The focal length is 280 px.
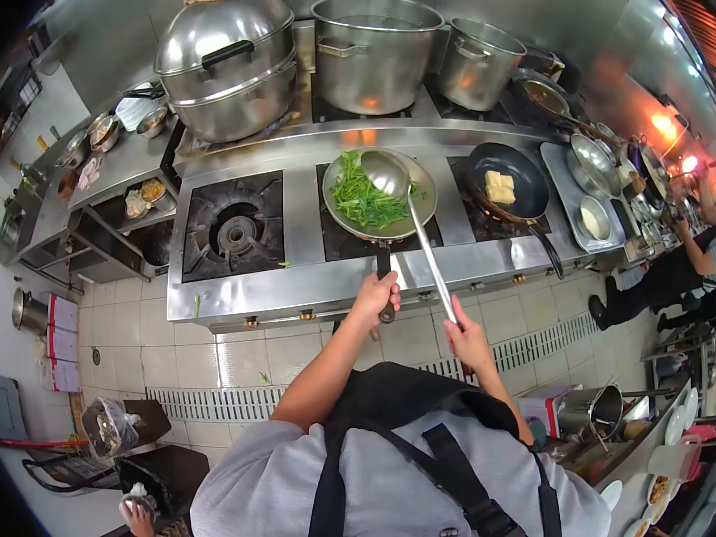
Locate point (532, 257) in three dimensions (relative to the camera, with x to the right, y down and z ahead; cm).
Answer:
(51.5, -3.1, 69.8)

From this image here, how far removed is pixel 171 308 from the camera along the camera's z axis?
0.62 meters

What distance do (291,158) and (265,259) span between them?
33.3cm

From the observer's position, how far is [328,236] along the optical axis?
685 millimetres

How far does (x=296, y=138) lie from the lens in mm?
767

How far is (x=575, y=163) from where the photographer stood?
72.7cm

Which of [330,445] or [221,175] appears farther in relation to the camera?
[221,175]

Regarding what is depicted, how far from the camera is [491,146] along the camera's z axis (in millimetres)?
741

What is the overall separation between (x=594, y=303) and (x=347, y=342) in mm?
2046

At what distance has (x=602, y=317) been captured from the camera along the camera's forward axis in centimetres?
146.4

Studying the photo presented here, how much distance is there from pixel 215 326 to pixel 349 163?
0.68m

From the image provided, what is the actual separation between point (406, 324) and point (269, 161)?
98.9 centimetres

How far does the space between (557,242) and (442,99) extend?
0.63 m

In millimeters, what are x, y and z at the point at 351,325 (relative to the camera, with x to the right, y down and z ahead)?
(-11, 95, 455)

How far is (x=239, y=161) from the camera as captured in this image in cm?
75.7

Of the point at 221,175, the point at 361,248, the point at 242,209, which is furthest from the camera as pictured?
the point at 242,209

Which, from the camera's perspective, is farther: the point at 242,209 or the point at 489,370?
the point at 242,209

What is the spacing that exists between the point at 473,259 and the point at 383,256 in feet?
0.93

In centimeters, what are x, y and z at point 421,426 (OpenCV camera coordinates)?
(6.5, 17.1, 25.6)

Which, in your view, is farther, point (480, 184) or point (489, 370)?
point (480, 184)

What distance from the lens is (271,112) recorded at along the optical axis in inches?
26.37

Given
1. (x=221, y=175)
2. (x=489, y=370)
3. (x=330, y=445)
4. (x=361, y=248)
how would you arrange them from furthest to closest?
(x=221, y=175)
(x=361, y=248)
(x=489, y=370)
(x=330, y=445)

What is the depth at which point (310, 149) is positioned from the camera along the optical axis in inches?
31.21
